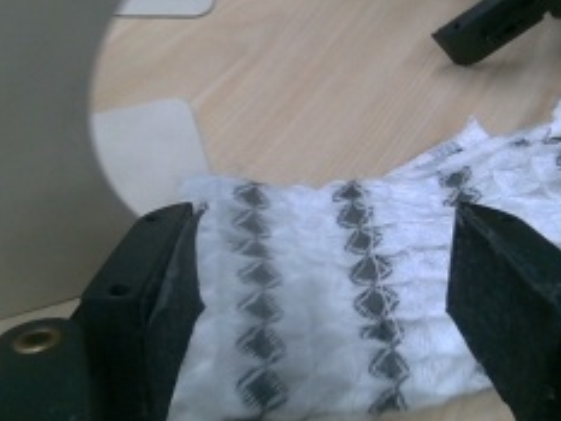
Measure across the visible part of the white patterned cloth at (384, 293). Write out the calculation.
Real size ≈ 8.0 cm
Edge pixels: (356, 180), (414, 408)
Size in pixels = √((414 − 356)² + (408 − 180)²) = 235 px
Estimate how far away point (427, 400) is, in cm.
15.4
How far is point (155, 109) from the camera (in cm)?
22.8
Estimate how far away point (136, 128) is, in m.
0.221
